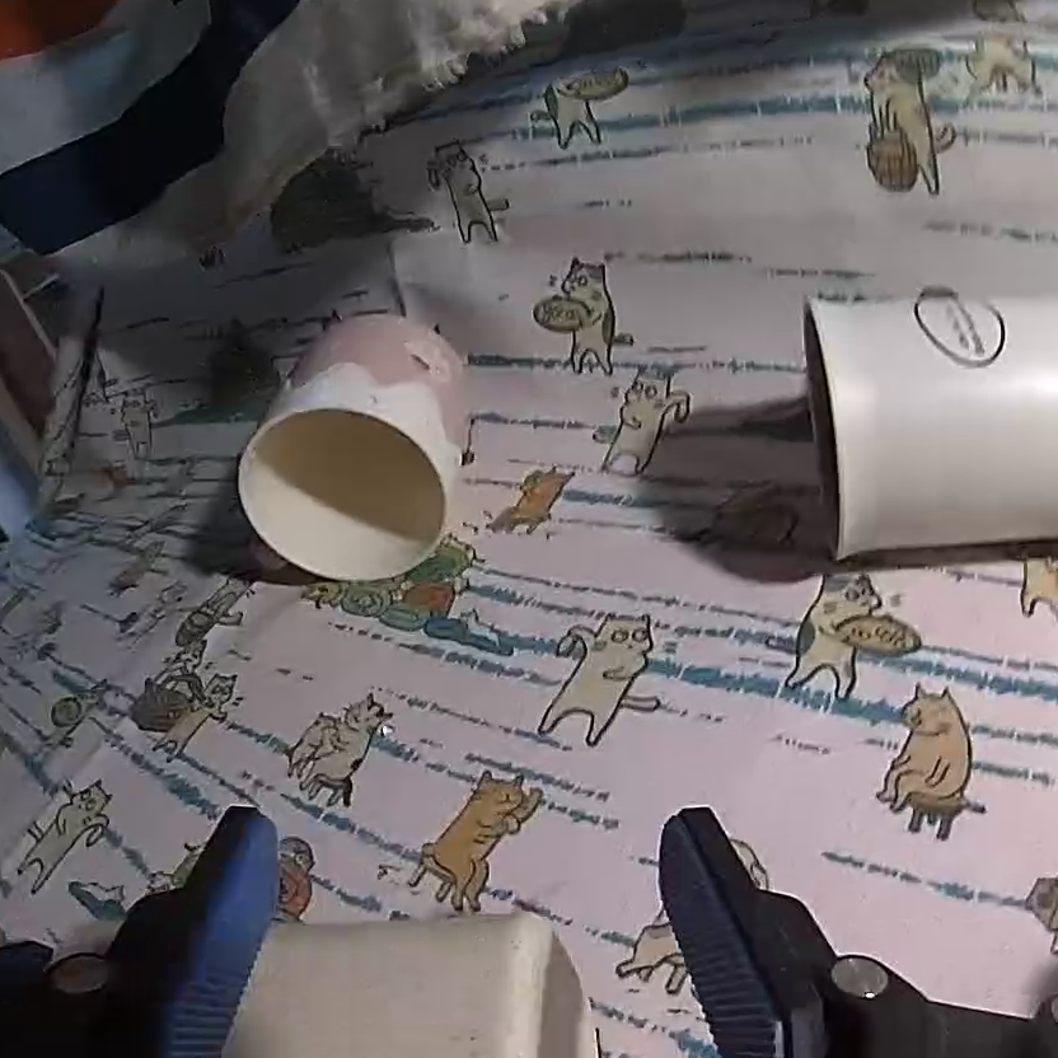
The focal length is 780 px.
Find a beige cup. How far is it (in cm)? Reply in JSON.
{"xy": [346, 474], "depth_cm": 31.9}
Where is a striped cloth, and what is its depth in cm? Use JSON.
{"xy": [71, 10], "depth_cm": 30.9}
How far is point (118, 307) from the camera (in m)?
0.477
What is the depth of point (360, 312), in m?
0.395
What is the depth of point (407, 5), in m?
0.172
